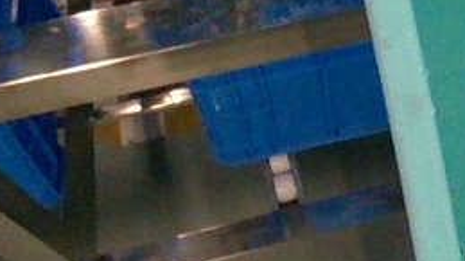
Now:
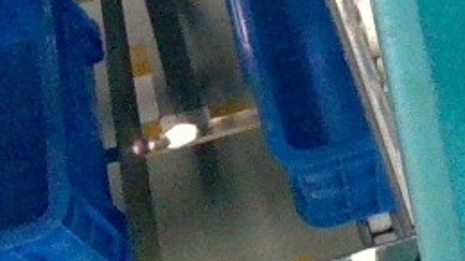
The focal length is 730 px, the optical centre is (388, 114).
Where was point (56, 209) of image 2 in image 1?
hidden
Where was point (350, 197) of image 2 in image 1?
[252, 130]
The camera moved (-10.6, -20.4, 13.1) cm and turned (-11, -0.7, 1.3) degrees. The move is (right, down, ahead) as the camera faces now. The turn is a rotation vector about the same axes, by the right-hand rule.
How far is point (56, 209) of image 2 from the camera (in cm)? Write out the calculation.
Match in image 1: hidden, so can't triangulate
Depth ≈ 54.5 cm
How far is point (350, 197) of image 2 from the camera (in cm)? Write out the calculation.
Match in image 1: (252, 130)
Lens distortion: small
Corrected for the turn = (252, 130) rotated by (11, 0.7, -1.3) degrees = (258, -8)
Disparity in y = -8 - 197 = -205 px
Pixels from centre = -8 - 114 = -122 px
Depth = (focal length * move down - pixels from centre * move ahead) / disparity = (730 * (-20.4) - (-122) * 13.1) / (-205) = (-14892 - (-1598.2)) / (-205) = -13293.8 / (-205) = 64.8 cm
